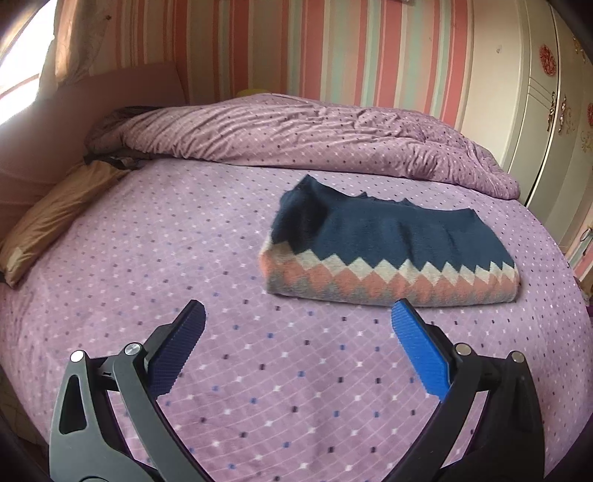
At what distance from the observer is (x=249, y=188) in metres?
0.63

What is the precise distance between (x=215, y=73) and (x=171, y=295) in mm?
1727

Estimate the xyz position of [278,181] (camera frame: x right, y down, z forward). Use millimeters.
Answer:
(-54, -166, 662)

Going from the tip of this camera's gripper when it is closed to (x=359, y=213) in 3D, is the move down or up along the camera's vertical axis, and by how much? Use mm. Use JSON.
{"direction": "up", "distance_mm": 88}

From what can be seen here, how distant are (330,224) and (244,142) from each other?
0.46 metres

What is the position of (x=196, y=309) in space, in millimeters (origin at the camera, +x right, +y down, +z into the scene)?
(-49, 35, 102)

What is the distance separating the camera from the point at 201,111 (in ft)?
2.48

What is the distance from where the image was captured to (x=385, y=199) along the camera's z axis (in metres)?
0.60

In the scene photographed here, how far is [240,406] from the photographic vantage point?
22.1cm

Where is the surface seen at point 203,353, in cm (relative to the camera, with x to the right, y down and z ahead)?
(-13.0, 16.1, 27.4)

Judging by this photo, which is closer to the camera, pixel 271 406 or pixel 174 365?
pixel 174 365

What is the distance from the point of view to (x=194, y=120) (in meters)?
0.73

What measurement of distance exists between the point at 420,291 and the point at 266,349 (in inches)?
10.06

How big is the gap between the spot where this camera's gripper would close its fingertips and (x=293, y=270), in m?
0.22

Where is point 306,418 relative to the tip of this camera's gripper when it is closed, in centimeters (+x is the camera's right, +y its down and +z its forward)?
(1.2, 18.1, 8.3)

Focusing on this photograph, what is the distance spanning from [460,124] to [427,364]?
1.93 meters

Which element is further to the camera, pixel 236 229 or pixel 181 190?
pixel 181 190

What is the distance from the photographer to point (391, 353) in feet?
0.93

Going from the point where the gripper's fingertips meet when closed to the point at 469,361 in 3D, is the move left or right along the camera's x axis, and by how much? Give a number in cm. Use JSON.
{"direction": "right", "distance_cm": 6.2}

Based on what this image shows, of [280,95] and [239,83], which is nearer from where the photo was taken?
[280,95]

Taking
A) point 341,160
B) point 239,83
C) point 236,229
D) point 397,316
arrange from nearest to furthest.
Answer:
1. point 397,316
2. point 236,229
3. point 341,160
4. point 239,83

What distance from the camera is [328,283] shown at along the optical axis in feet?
1.12

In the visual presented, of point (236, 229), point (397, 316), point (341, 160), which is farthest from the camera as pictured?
point (341, 160)

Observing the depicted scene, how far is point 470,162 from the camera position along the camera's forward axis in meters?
0.71

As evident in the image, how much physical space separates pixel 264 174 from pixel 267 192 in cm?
11.5

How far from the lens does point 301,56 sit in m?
1.22

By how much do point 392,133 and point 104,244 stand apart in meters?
1.02
